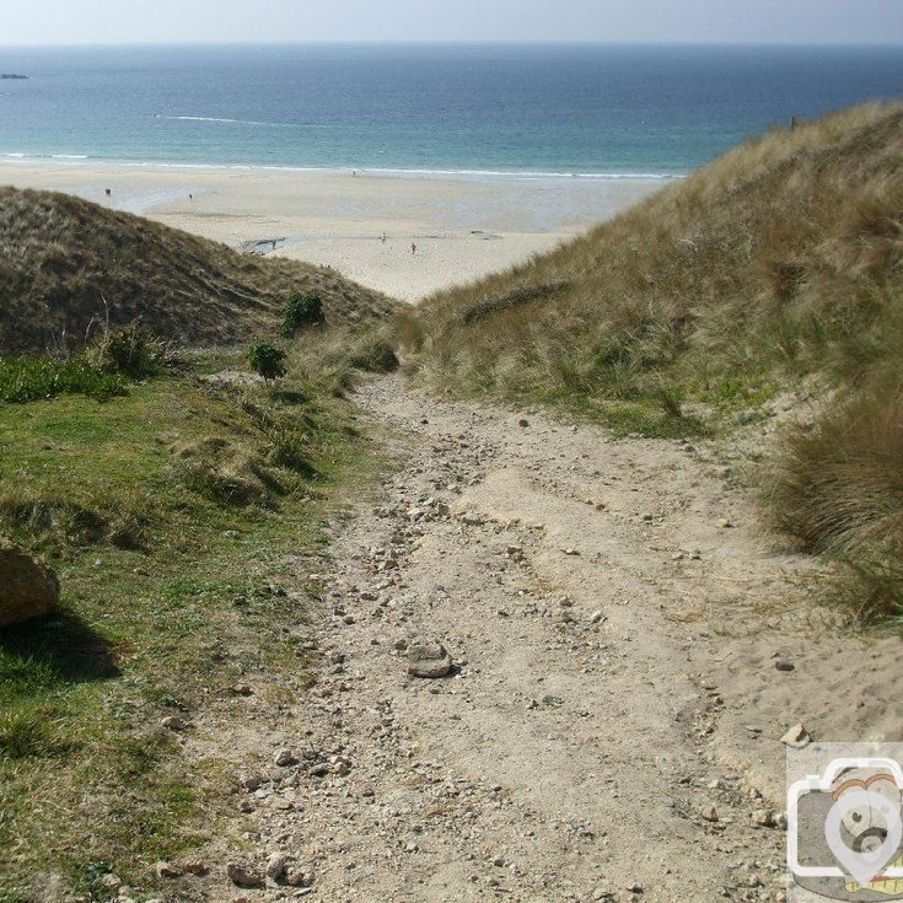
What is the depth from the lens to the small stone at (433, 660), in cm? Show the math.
Edges: (407, 660), (452, 660)
Actual span parallel to the image plane ≈ 29.9 cm
Span in the image = 452 − 407 = 45 px
Focal length ≈ 980 px
Depth = focal length × actual span / span in the image = 980 × 29.9 / 45 = 651.2 cm
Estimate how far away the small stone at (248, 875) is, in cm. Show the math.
Edges: (226, 874), (265, 880)
Actual span parallel to the image plane ≈ 16.9 cm
Span in the image = √((265 − 226)² + (880 − 874)²) = 39 px
Depth = focal length × actual span / span in the image = 980 × 16.9 / 39 = 424.7 cm
